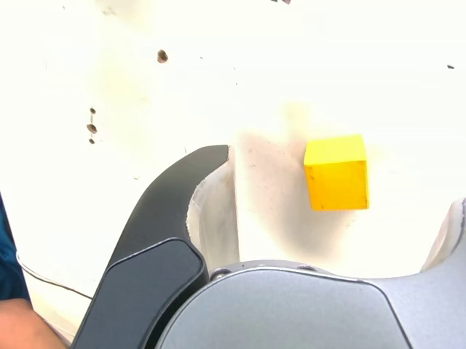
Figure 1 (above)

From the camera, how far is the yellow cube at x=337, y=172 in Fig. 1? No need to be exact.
193 millimeters

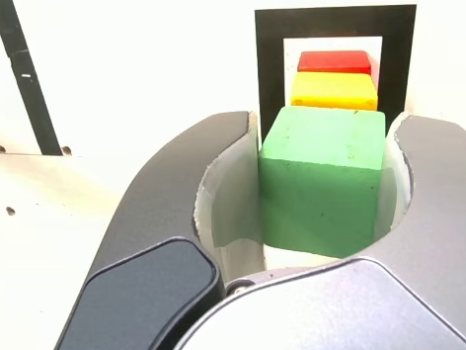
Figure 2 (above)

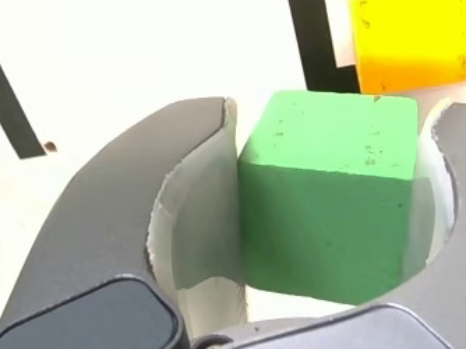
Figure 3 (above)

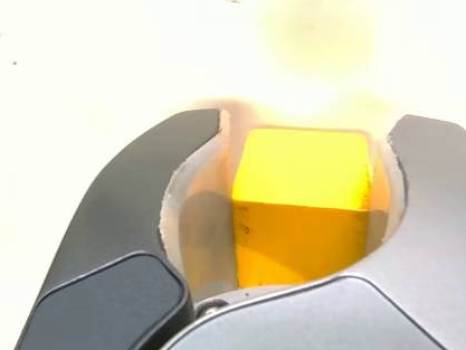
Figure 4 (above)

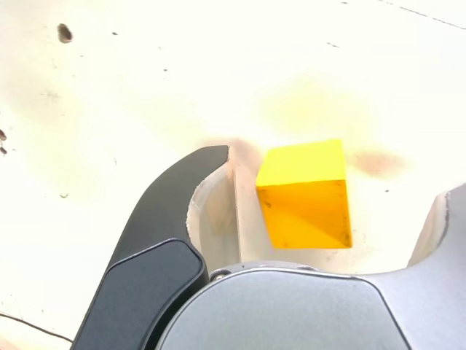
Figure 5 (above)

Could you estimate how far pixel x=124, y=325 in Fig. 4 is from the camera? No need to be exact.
65 millimeters

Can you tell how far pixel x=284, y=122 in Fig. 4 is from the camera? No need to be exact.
161 millimeters

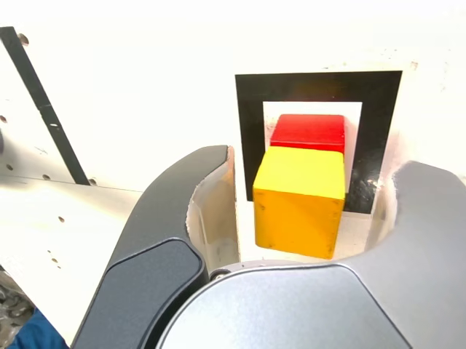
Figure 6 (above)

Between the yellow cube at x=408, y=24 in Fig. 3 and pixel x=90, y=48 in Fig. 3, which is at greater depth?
pixel x=90, y=48 in Fig. 3

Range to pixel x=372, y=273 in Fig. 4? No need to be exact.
64 millimeters

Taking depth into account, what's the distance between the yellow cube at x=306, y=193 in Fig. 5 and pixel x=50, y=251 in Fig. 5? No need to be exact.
293 millimeters

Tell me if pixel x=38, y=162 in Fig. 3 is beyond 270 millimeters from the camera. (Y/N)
Y

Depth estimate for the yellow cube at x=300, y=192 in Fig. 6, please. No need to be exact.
125 millimeters

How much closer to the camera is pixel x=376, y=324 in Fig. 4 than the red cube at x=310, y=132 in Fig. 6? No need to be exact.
105 millimeters

